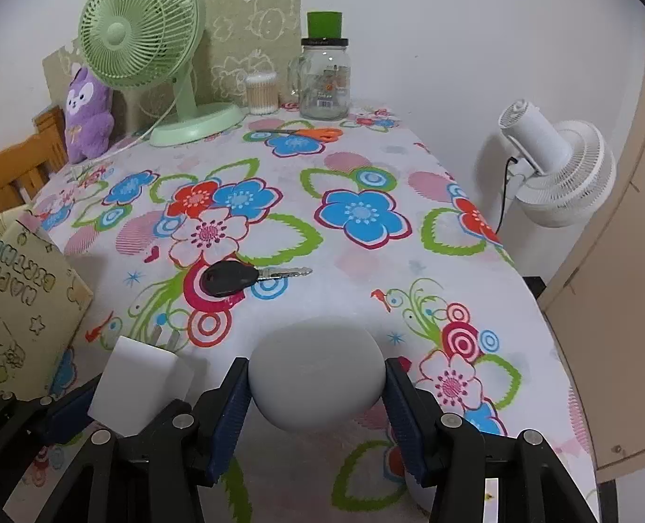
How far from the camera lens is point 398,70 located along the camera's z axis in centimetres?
48.7

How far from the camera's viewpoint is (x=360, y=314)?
17.3cm

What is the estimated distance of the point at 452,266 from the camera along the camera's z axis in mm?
203

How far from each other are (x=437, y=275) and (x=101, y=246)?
0.30m

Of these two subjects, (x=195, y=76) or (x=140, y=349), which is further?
(x=195, y=76)

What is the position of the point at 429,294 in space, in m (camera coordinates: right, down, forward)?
(0.072, 0.021, 0.185)

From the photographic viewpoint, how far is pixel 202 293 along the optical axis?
7.25 inches

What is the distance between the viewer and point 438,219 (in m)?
0.24

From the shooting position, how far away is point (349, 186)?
0.28 meters

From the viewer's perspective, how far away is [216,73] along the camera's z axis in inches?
18.07

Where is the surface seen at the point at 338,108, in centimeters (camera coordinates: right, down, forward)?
(2.6, -24.4, 41.3)

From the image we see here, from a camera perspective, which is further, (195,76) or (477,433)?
(195,76)

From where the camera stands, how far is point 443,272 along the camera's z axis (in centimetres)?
19.9

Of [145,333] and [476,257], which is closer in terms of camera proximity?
[145,333]

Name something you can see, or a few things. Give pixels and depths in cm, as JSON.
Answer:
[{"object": "prongs", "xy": [157, 334], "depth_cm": 16.0}, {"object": "pale grey rounded case", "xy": [319, 374], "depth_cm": 10.1}]

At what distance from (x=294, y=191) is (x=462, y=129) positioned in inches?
21.34

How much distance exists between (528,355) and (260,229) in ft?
0.73

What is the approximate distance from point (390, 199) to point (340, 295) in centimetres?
12.4
